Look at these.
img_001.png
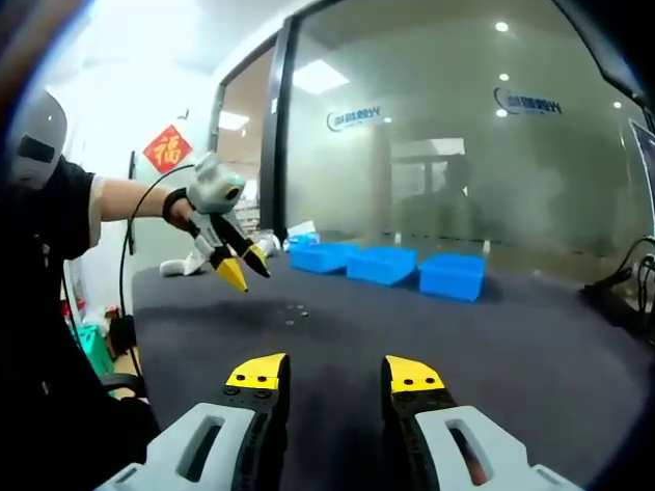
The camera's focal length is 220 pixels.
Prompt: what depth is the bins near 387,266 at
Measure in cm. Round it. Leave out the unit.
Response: 41

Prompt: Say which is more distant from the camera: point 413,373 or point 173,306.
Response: point 173,306

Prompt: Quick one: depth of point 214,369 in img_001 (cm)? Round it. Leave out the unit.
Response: 17

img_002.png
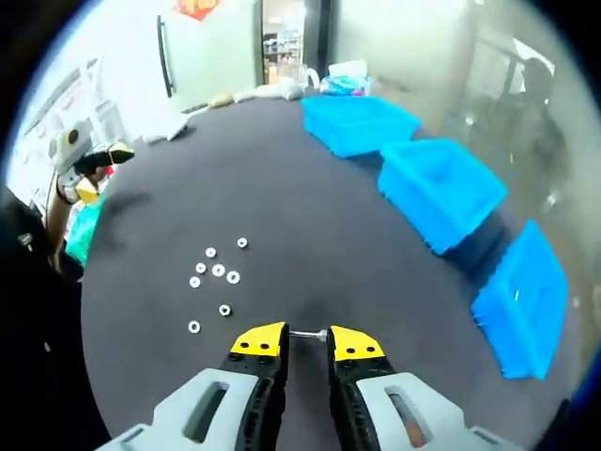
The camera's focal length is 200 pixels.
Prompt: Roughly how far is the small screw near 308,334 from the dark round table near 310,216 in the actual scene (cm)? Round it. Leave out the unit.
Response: 11

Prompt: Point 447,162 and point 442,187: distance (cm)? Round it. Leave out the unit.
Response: 5

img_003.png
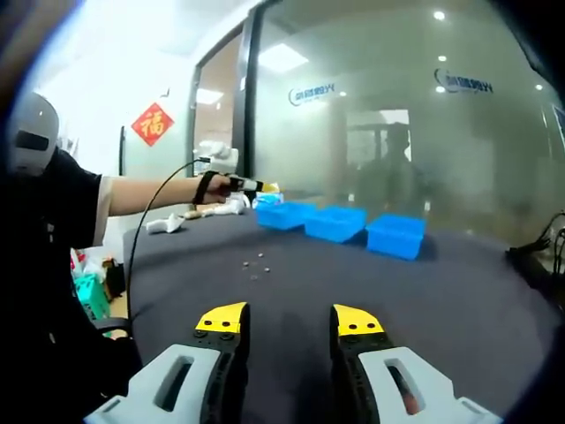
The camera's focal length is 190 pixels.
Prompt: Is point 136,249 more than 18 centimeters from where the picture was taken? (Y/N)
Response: Y.

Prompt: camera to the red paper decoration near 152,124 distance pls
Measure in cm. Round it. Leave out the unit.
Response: 123

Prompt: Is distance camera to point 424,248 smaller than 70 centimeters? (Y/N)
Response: Y.

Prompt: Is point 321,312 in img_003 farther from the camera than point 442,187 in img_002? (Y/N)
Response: N.

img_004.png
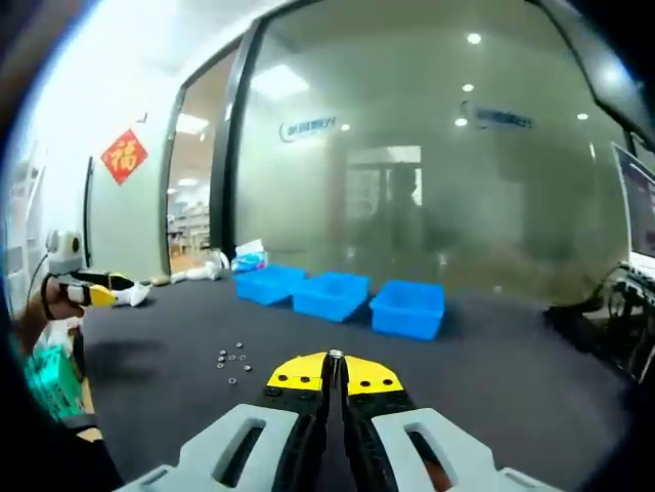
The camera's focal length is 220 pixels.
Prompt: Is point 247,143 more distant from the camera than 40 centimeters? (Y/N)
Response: Y.

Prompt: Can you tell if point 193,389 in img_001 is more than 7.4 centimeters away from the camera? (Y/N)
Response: Y.

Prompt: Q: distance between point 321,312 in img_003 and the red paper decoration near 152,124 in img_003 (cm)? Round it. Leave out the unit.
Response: 196

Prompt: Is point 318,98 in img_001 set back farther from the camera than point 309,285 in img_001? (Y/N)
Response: Y.

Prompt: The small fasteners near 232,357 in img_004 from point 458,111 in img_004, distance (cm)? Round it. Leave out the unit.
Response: 78

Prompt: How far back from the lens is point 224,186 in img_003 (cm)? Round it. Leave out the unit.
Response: 43

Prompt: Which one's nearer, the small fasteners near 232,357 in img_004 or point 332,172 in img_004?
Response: small fasteners near 232,357 in img_004

